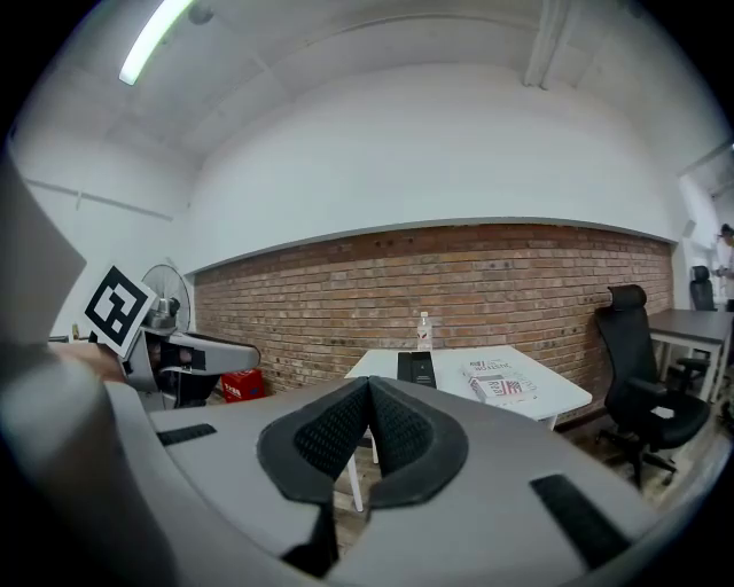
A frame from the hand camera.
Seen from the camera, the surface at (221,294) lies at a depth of 1.449m.
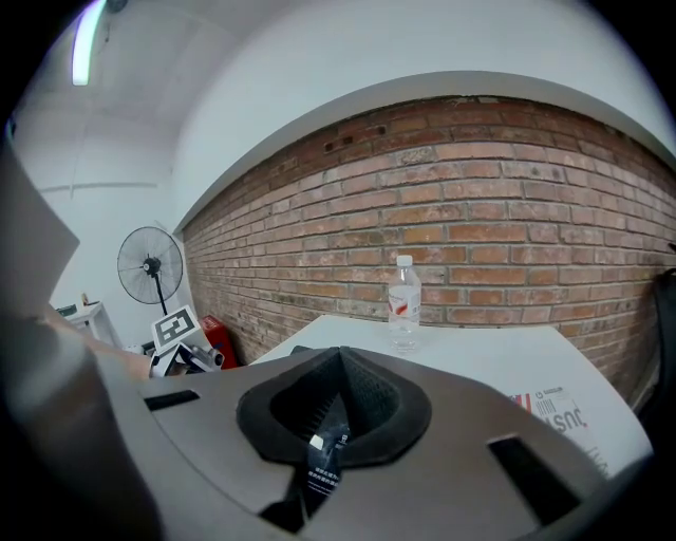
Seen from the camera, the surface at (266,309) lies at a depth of 0.819m.
